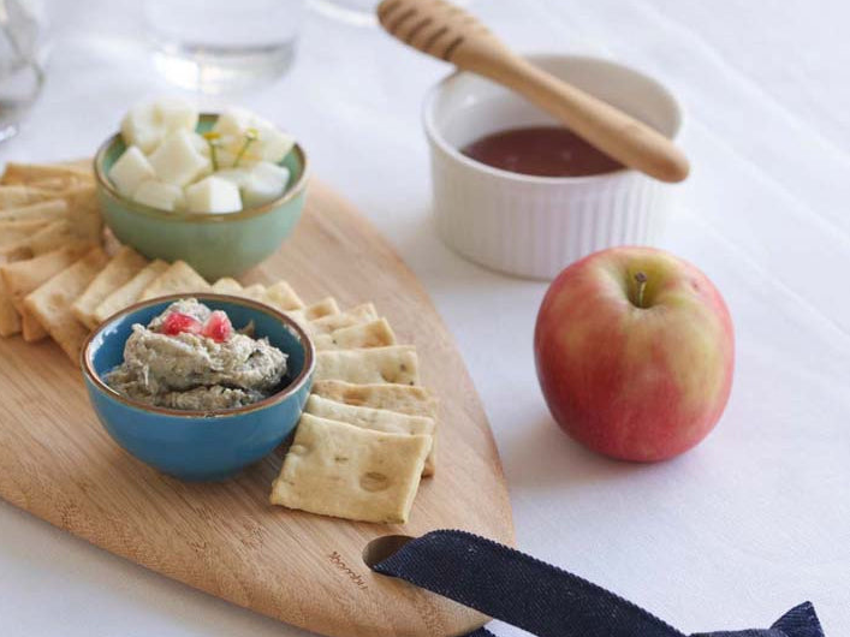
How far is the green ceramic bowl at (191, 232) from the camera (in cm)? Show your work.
Opposite edges: (96, 193), (306, 193)
True size ≈ 7.6 cm
Size in the image = 306 - 96 = 210 px
Focal length ≈ 3950 px
Distance = focal length · true size / size in the image = 3950 · 7.6 / 210 = 143.0 cm
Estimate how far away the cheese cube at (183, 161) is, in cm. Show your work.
Opposite edges: (157, 178), (201, 134)
True size ≈ 2.2 cm
Size in the image = √((201 - 157)² + (178 - 134)²) = 62 px
Distance = focal length · true size / size in the image = 3950 · 2.2 / 62 = 140.2 cm
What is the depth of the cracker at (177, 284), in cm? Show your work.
Opposite edges: (135, 299), (210, 289)
True size ≈ 2.7 cm
Size in the image = √((210 - 135)² + (299 - 289)²) = 76 px
Distance = focal length · true size / size in the image = 3950 · 2.7 / 76 = 140.3 cm
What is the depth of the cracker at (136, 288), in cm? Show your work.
Opposite edges: (97, 322), (168, 264)
True size ≈ 3.3 cm
Size in the image = √((168 - 97)² + (322 - 264)²) = 92 px
Distance = focal length · true size / size in the image = 3950 · 3.3 / 92 = 141.7 cm
